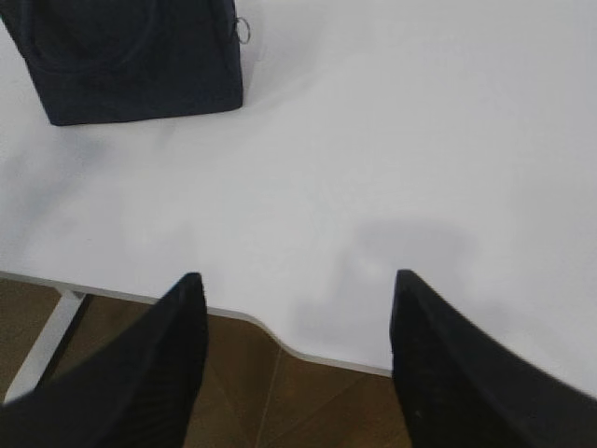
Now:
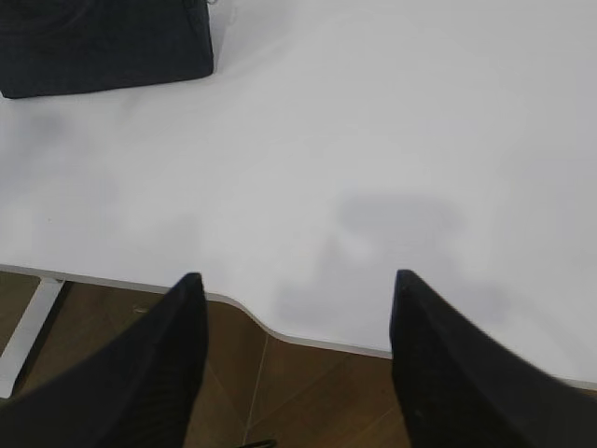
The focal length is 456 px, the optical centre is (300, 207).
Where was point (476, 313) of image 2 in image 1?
hidden
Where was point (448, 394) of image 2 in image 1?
on the gripper
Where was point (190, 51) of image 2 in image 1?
[222, 87]
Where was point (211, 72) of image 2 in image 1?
[240, 105]
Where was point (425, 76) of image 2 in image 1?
[438, 114]
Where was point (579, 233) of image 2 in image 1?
[581, 267]
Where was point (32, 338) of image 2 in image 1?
[50, 352]
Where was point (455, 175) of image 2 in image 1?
[465, 208]
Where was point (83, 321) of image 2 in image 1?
[99, 337]
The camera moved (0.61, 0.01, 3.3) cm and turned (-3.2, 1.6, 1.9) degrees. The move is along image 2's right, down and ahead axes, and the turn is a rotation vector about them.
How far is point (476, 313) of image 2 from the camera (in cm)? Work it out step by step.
Match in image 1: hidden, so can't triangulate
Estimated depth ≈ 34.7 cm
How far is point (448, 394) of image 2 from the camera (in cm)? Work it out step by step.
Match in image 1: it moves with the camera, so can't triangulate
Estimated depth ≈ 8.0 cm
